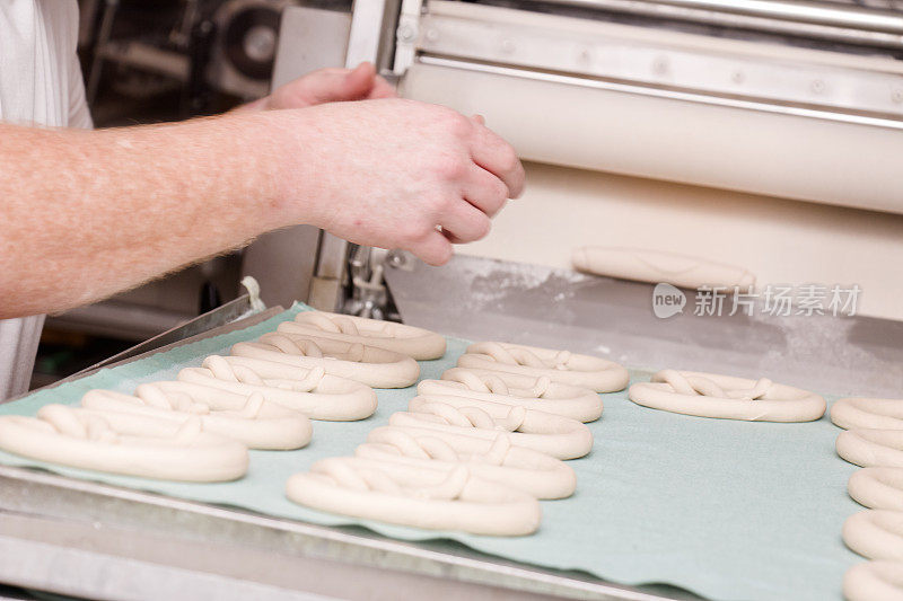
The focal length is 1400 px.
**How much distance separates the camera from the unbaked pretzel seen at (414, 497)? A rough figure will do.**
About 66 cm

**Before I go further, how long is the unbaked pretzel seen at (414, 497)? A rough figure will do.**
About 12 cm

